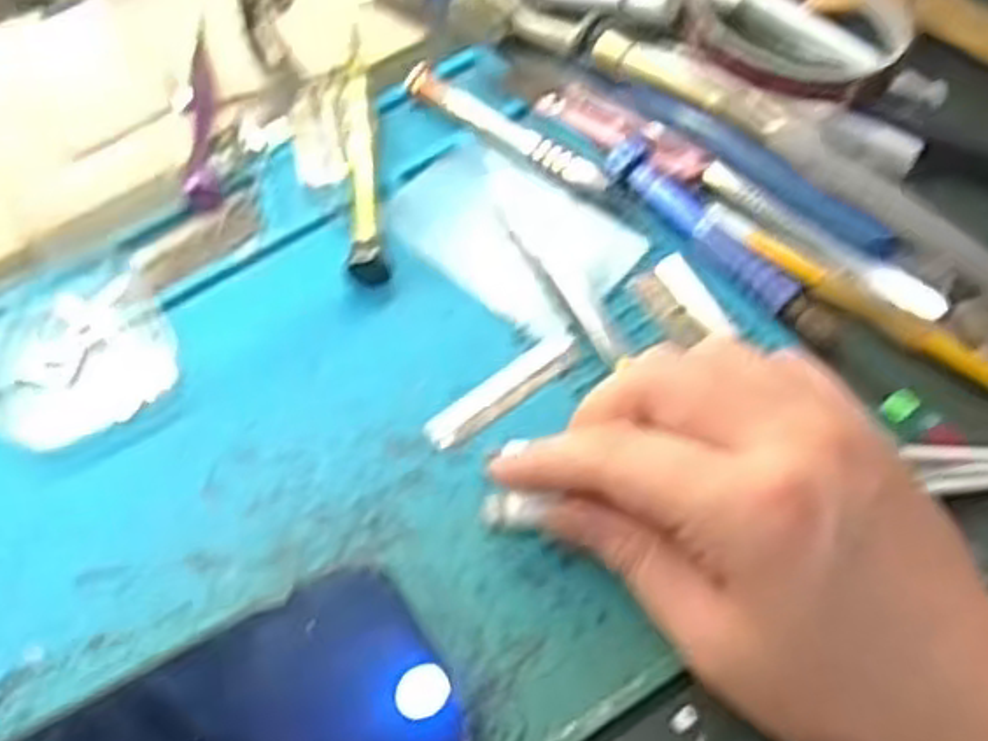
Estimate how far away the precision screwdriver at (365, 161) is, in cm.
41.0
